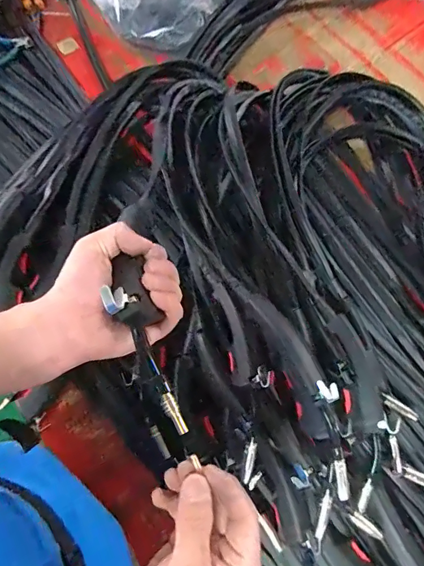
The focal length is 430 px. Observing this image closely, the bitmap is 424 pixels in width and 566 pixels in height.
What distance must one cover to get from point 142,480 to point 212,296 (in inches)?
12.26

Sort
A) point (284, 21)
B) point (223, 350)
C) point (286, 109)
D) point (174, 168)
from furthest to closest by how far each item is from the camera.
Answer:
point (284, 21) → point (286, 109) → point (174, 168) → point (223, 350)

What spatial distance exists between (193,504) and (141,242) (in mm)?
217

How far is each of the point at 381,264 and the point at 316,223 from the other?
13.6cm

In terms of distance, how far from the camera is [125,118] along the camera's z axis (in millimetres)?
828

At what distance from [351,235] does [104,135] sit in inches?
19.25

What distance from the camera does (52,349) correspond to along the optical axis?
356 mm

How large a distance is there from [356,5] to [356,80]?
25.7 centimetres

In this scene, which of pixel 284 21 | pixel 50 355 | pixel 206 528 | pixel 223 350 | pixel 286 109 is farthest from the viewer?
pixel 284 21

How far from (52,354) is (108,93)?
623 mm

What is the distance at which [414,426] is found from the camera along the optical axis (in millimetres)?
658

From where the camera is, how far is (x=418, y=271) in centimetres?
75.2

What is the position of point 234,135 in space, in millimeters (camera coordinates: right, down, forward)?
(43, -271, 813)

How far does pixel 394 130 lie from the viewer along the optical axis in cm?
85.9

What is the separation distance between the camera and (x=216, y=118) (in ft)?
2.66

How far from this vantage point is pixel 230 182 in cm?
78.9

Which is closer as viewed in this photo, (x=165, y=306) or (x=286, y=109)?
(x=165, y=306)

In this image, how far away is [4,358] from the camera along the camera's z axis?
0.35 metres

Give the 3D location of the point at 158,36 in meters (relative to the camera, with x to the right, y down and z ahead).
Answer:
(-0.115, -0.526, 0.953)

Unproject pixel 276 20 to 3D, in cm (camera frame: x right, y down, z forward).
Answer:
(14.3, -58.0, 98.3)

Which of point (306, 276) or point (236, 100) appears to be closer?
point (306, 276)

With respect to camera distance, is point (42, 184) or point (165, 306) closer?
point (165, 306)

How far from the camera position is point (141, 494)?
0.65 metres
